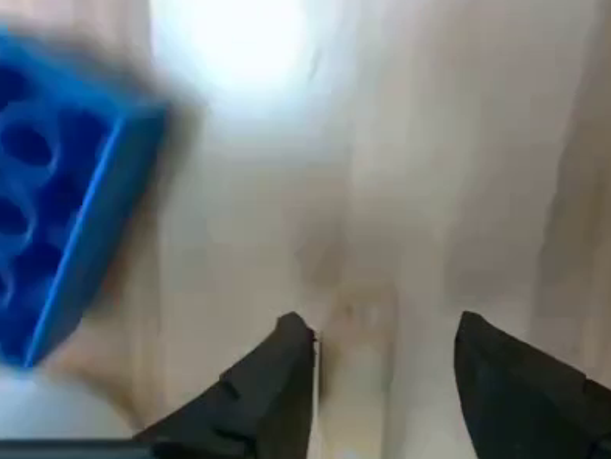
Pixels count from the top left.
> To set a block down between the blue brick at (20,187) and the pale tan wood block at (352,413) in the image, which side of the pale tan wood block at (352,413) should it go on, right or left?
Left
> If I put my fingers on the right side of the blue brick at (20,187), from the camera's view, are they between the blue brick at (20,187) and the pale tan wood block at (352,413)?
Yes
